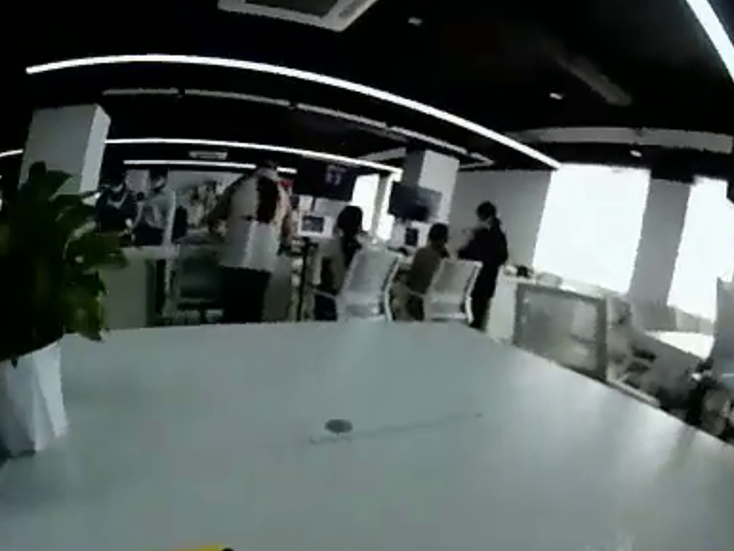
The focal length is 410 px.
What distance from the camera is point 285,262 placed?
121.17 inches

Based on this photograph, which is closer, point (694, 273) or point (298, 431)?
point (298, 431)

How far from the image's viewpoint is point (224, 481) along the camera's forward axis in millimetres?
382

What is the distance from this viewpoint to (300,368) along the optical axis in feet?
2.423

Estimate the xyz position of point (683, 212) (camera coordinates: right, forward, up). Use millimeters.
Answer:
(3504, 3570, 945)

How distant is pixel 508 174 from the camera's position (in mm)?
6010

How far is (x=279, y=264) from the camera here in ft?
10.005

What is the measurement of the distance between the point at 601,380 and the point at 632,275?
138.28 inches

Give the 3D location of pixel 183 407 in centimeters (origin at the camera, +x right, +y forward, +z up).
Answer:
(-28.2, 53.6, -17.5)

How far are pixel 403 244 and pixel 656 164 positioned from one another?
10.762 feet

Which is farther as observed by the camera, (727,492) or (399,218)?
(399,218)

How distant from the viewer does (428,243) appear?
3346 millimetres

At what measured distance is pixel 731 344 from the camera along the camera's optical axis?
0.684m

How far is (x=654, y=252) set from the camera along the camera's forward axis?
385.5 centimetres

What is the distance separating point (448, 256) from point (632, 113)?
8.339ft

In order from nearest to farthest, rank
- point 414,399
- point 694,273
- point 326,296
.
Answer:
1. point 414,399
2. point 326,296
3. point 694,273

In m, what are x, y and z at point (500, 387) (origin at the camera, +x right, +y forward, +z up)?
(0.264, 0.748, -0.222)

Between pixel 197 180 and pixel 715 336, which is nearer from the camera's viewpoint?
pixel 715 336

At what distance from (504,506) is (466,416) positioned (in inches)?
9.15

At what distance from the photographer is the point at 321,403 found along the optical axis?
60.4 centimetres

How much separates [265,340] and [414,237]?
310.3 centimetres

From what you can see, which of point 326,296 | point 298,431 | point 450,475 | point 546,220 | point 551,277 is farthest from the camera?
point 546,220

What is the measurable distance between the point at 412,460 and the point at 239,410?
263 millimetres
